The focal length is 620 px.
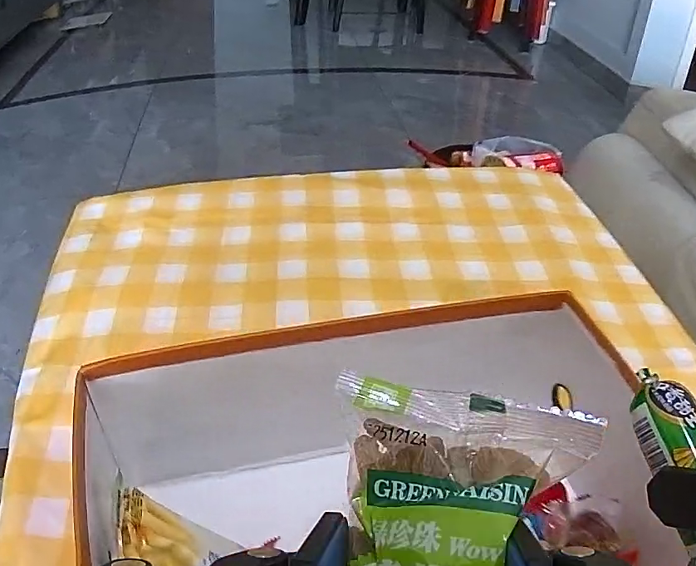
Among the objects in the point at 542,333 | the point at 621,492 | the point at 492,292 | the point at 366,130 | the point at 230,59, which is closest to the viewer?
the point at 621,492

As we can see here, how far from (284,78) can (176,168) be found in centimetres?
72.9

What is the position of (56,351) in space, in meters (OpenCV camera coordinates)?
(-0.238, 0.048, 0.463)

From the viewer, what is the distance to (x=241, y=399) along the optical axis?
0.342m

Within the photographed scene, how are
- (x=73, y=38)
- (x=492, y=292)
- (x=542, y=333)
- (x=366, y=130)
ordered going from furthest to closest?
(x=73, y=38), (x=366, y=130), (x=492, y=292), (x=542, y=333)

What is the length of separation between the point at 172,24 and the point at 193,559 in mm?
2988

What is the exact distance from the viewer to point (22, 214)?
139.3 centimetres

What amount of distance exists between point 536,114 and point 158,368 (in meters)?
1.952

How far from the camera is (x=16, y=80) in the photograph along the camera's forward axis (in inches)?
88.14

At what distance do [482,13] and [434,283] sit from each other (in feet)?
7.719

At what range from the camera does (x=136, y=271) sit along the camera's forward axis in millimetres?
545

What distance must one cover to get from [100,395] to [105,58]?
8.139ft

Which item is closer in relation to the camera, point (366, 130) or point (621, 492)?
point (621, 492)

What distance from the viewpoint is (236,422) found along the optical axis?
0.352 m

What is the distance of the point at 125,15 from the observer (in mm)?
2995

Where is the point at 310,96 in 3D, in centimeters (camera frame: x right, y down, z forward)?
(-13.5, -61.9, 199.9)

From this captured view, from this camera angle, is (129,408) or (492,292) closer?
(129,408)

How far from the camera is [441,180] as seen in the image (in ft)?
2.274

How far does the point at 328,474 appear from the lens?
0.381 meters

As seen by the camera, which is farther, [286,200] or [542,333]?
[286,200]

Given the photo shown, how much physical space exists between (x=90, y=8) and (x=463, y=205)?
3.405 meters

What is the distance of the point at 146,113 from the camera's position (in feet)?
6.141

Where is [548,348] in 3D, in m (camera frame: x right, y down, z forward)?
(0.127, 0.040, 0.380)
